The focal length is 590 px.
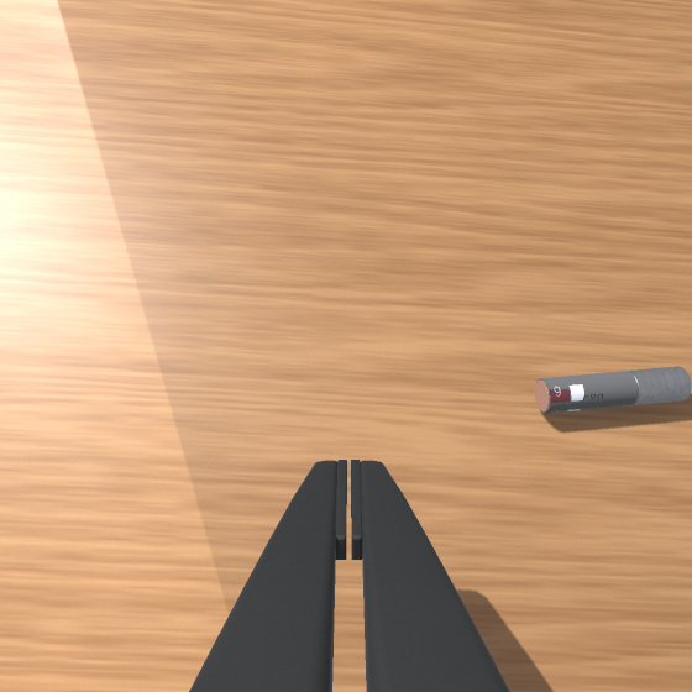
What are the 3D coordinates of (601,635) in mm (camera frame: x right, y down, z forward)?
(68, 77, 156)

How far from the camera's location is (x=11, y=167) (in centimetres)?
19.6

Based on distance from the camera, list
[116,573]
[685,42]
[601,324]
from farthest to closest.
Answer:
[685,42]
[601,324]
[116,573]

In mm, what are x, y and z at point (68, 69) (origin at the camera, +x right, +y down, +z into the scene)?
(-100, -99, 212)

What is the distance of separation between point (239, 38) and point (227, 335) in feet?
0.397

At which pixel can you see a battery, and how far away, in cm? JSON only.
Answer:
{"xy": [612, 389], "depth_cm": 17.1}

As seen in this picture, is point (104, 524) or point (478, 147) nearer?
point (104, 524)

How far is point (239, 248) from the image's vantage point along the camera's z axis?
0.191m

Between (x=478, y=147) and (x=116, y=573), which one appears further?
(x=478, y=147)

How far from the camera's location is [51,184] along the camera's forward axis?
19.5 centimetres

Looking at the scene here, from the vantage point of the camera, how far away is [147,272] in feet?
0.609

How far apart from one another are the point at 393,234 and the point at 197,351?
7.5 centimetres

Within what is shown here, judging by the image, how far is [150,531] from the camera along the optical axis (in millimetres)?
158

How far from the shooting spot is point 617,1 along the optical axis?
244 mm

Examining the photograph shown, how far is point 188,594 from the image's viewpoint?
153mm

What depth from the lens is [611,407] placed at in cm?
17.4

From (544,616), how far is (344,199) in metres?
0.140

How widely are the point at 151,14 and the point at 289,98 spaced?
66 mm
